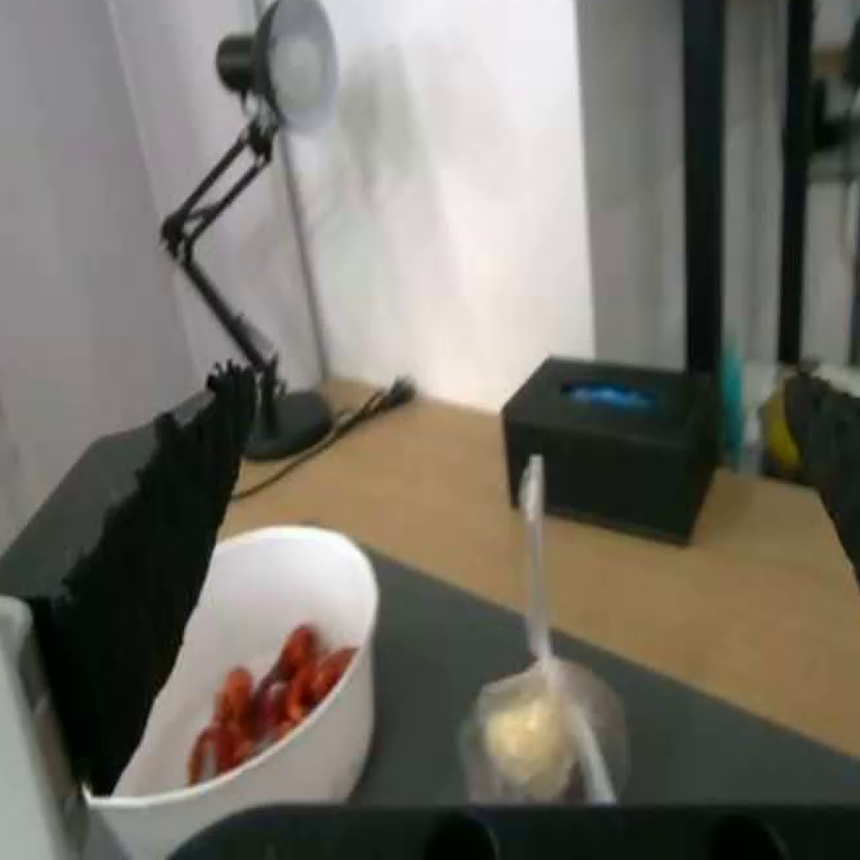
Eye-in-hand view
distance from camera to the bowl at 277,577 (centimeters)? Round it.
The bowl at 277,577 sits about 57 cm away.
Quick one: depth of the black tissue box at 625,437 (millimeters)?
It's 626 mm away.
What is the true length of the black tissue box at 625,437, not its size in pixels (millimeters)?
Probably 225 mm.
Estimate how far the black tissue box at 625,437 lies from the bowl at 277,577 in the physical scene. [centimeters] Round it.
Just about 34 cm.
